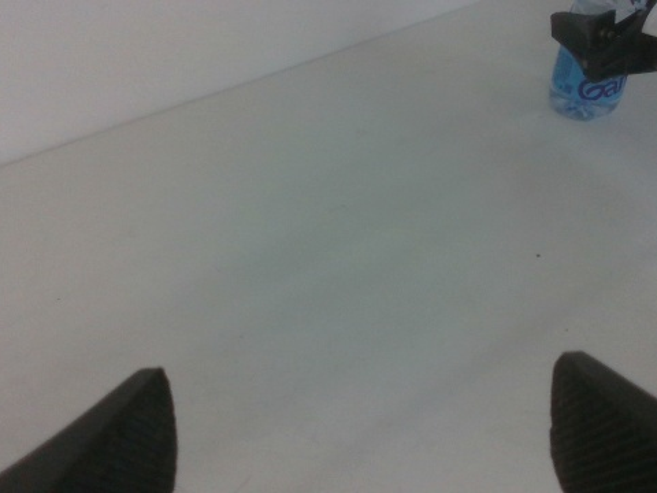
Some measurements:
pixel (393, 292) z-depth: 45.9 centimeters.
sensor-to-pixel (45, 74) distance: 52.4 centimeters.
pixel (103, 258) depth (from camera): 50.7 centimeters.
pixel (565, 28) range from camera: 52.5 centimeters.
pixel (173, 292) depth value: 47.5 centimeters.
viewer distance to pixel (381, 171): 57.3 centimeters.
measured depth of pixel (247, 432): 38.1 centimeters.
